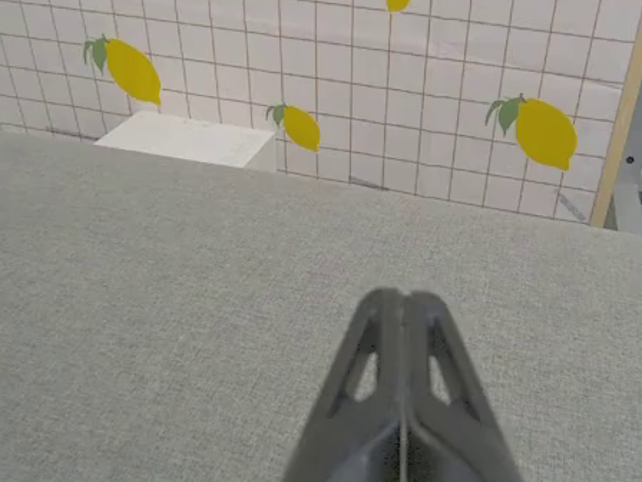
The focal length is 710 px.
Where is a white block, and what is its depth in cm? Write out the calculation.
Position in the image: (208, 141)
Opposite edges: (117, 127), (279, 153)
Apparent span = √((279 - 117)² + (153 - 127)²) = 164 px
Actual span ≈ 23.5 cm
Distance = focal length × actual span / apparent span = 710 × 23.5 / 164 = 101.7 cm
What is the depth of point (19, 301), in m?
0.34
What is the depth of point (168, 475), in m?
0.26
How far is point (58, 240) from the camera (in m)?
0.38
